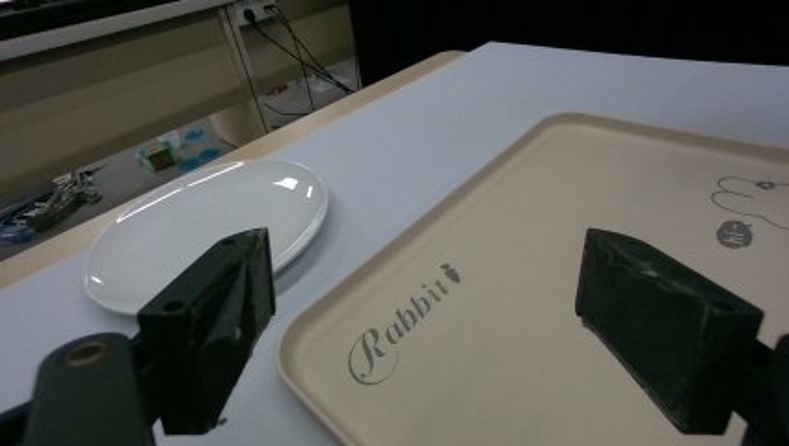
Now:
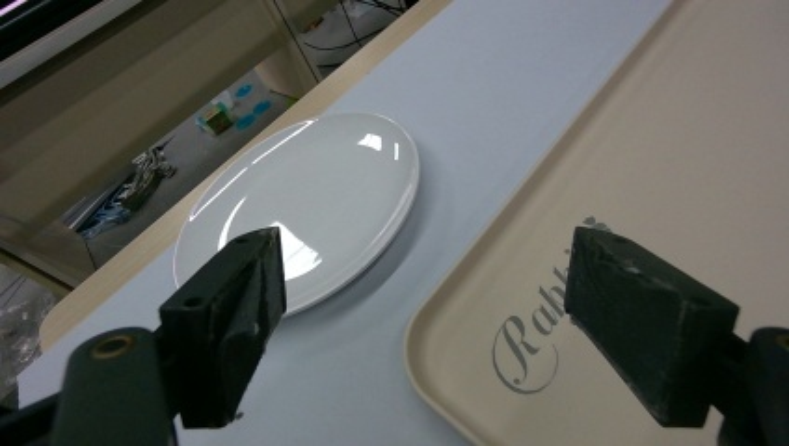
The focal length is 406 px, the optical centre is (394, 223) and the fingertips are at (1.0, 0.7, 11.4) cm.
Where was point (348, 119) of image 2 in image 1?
[274, 165]
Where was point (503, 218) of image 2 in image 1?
[381, 255]
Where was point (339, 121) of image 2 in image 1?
[266, 165]
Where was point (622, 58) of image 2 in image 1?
[497, 153]
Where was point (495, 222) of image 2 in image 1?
[374, 256]
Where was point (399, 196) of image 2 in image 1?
[303, 227]
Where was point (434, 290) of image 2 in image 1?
[313, 302]
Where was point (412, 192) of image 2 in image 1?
[317, 225]
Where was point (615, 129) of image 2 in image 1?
[481, 202]
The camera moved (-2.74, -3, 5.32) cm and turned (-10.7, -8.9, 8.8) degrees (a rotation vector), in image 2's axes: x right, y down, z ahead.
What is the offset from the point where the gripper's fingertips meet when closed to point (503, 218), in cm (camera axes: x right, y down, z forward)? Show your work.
Same point in image 1: (381, 255)
Lens distortion: small
Corrected for the turn = (381, 255) rotated by (10.7, 8.9, -8.8) degrees = (444, 176)
Disparity in x = 444 − 503 = -59 px
Pixels from centre = 444 − 394 = 50 px
Depth = (focal length × move right − pixels from centre × move ahead) / disparity = (406 × (-2.74) − 50 × 5.32) / (-59) = (-1112.44 − 266) / (-59) = -1378.44 / (-59) = 23.4 cm
Right of the camera = (x − centre x) × depth / focal length = (503 − 394) × 23.4 / 406 = 6.3 cm
Down from the camera = (y − centre y) × depth / focal length = (218 − 223) × 23.4 / 406 = -0.3 cm
Offset = (right, down, depth) − fingertips = (6.3, -0.3, 23.4) − (1.0, 0.7, 11.4) = (5.3, -1.0, 12.0) cm
Would closing now pinch that exact spot? no
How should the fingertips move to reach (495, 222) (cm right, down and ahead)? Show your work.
Same point in image 1: (374, 256)
Lens distortion: small
Corrected for the turn = (374, 256) rotated by (10.7, 8.9, -8.8) degrees = (437, 178)
Disparity in x = 437 − 495 = -58 px
Pixels from centre = 437 − 394 = 43 px
Depth = (focal length × move right − pixels from centre × move ahead) / disparity = (406 × (-2.74) − 43 × 5.32) / (-58) = (-1112.44 − 228.76) / (-58) = -1341.2 / (-58) = 23.1 cm
Right of the camera = (x − centre x) × depth / focal length = (495 − 394) × 23.1 / 406 = 5.7 cm
Down from the camera = (y − centre y) × depth / focal length = (222 − 223) × 23.1 / 406 = -0.1 cm
Offset = (right, down, depth) − fingertips = (5.7, -0.1, 23.1) − (1.0, 0.7, 11.4) = (4.7, -0.8, 11.7) cm
Would closing now pinch that exact spot? no
